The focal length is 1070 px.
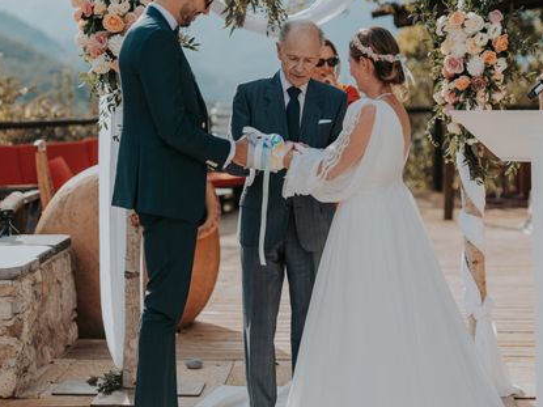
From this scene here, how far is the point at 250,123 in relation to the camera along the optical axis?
4.55m

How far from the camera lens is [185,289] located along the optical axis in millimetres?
4161

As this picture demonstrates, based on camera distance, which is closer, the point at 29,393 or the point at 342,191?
the point at 342,191

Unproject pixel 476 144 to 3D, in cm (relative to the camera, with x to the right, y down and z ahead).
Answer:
(98, -28, 508)

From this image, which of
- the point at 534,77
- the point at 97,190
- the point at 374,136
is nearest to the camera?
the point at 374,136

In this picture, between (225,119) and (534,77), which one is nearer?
(534,77)

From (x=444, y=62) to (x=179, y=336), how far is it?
2.62 m

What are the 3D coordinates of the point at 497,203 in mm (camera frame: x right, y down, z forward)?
(2958, 0, 13945)

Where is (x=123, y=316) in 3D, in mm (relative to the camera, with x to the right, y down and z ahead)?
(-741, 564, 5419)

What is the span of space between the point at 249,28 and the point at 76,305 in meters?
2.01

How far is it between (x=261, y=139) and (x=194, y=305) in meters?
2.77

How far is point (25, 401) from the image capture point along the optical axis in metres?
5.17

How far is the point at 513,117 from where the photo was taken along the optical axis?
4.22 metres

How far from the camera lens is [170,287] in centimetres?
410

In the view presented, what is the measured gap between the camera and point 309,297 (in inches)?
183

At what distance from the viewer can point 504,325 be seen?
675cm

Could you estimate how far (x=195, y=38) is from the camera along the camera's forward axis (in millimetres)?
5164

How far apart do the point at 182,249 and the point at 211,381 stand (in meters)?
1.58

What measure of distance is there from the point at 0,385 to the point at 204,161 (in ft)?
6.01

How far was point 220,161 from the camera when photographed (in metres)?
4.04

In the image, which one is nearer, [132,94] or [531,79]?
[132,94]

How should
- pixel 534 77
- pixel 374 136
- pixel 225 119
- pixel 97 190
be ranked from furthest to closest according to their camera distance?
pixel 225 119
pixel 97 190
pixel 534 77
pixel 374 136

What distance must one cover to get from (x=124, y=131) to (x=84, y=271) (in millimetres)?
2586
